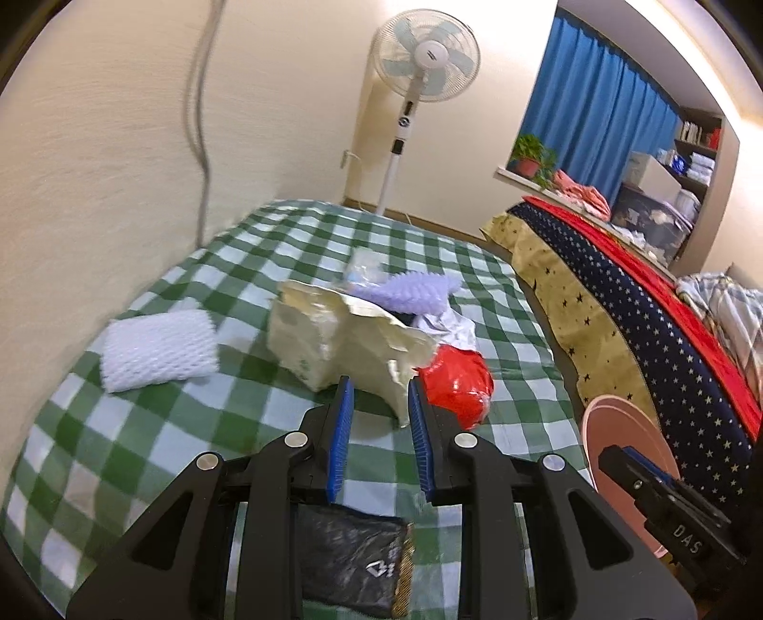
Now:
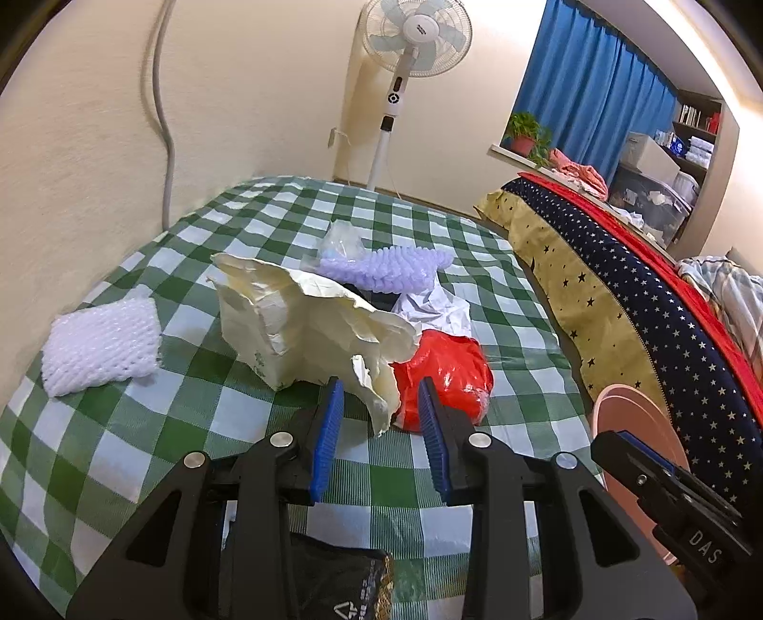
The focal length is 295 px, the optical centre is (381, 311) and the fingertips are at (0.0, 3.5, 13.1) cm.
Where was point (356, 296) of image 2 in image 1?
[391, 316]
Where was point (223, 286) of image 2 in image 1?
[283, 305]
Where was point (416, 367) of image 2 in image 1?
[431, 373]
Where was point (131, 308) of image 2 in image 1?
[189, 318]
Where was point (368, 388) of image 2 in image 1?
[401, 386]
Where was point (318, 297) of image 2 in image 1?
[363, 316]
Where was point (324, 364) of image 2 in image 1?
[356, 369]
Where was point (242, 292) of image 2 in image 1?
[303, 310]
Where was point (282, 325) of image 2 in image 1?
[330, 337]
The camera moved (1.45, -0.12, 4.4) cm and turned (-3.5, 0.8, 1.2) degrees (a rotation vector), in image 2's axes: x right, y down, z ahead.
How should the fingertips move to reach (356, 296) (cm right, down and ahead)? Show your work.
Same point in image 1: (391, 316)
Lens distortion: small
Without the rotation = (391, 316) rotated by (3.5, -0.8, -1.2) degrees = (387, 298)
Parallax in x = 387 - 356 = 31 px
Pixels from centre = 387 - 381 = 6 px
Depth = (focal length * move right - pixels from centre * move ahead) / parallax = (295 * 1.45 - 6 * 4.4) / 31 = (427.75 - 26.4) / 31 = 401.35 / 31 = 12.9 cm
Right of the camera = (x - centre x) * depth / focal length = (356 - 381) * 12.9 / 295 = -1.1 cm
Down from the camera = (y - centre y) * depth / focal length = (296 - 311) * 12.9 / 295 = -0.7 cm
Offset = (right, down, depth) - fingertips = (-1.1, -0.7, 12.9) - (0.0, 3.5, 13.1) = (-1.1, -4.2, -0.2) cm
If I closed now, would that point be between the fingertips? no
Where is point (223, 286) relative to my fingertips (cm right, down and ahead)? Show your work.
Same point in image 1: (283, 305)
Lens distortion: too large to triangulate
Depth ≈ 12.9 cm
Right of the camera ≈ -7.8 cm
Down from the camera ≈ -1.2 cm
Offset = (right, down, depth) - fingertips = (-7.8, -1.2, 12.9) - (0.0, 3.5, 13.1) = (-7.8, -4.7, -0.2) cm
If I closed now, would that point be between the fingertips? no
